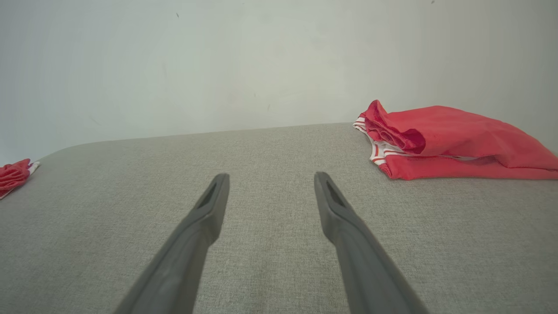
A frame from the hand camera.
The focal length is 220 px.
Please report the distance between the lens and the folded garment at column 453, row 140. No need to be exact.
0.22 m
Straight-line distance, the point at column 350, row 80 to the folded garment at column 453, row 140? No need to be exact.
0.37 m
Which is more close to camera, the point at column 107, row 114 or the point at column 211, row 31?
the point at column 211, row 31
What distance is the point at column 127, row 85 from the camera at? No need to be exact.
0.60 m
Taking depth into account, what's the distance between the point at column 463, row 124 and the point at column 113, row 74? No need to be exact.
0.81 m
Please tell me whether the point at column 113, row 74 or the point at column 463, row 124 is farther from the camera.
the point at column 113, row 74
